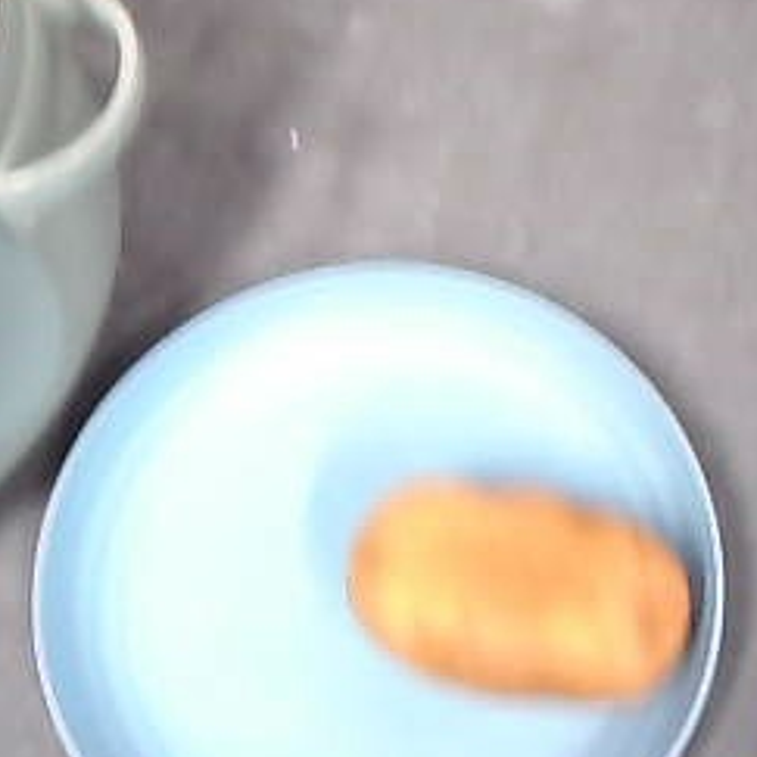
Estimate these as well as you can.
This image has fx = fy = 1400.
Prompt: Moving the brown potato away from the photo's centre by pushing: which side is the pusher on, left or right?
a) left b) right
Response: a

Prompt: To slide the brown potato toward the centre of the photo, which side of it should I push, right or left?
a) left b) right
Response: b

